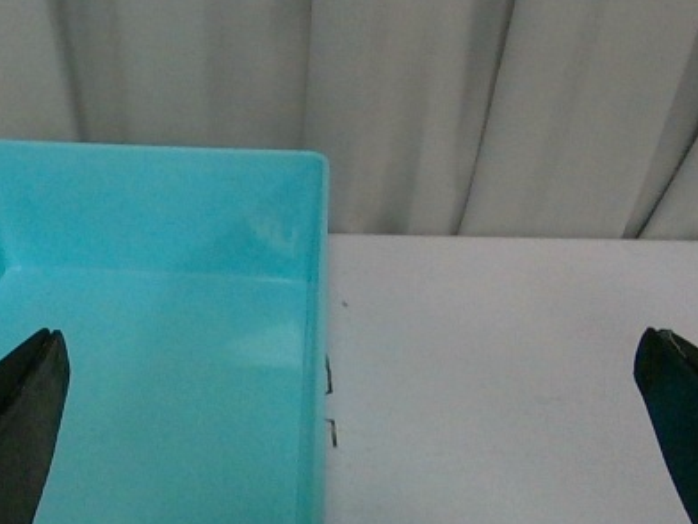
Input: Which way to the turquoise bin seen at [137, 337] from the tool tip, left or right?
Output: Left
